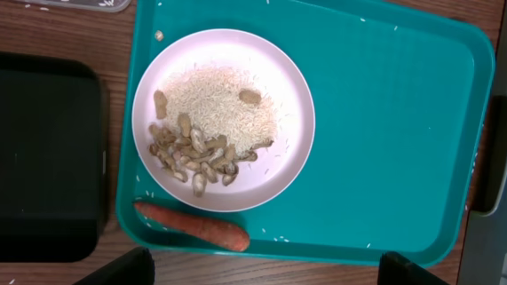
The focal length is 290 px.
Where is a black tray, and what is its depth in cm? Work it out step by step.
Position in the image: (35, 152)
Edge pixels: (44, 57), (44, 261)
Size in the image = 261 − 57 = 204 px
Physical size ≈ 20.5 cm
Depth = focal length × physical size ÷ size in the image = 290 × 20.5 ÷ 204 = 29.1 cm
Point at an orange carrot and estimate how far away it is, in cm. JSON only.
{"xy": [191, 225], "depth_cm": 30.1}
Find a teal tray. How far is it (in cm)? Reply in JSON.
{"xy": [391, 133], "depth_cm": 35.1}
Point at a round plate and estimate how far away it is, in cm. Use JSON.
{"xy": [222, 120], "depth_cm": 29.8}
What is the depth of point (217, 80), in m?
0.300
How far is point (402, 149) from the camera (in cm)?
35.6
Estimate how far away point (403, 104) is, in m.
0.349
